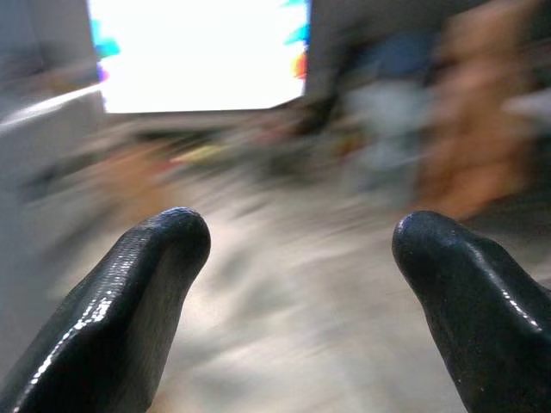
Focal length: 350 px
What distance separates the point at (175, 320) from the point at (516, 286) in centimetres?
7.1
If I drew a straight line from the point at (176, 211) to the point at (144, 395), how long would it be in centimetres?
4.7
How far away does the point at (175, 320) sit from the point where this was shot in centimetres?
8.2
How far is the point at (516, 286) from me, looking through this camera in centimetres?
6.2
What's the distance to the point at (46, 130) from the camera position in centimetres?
93.3
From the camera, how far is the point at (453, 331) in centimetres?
7.8
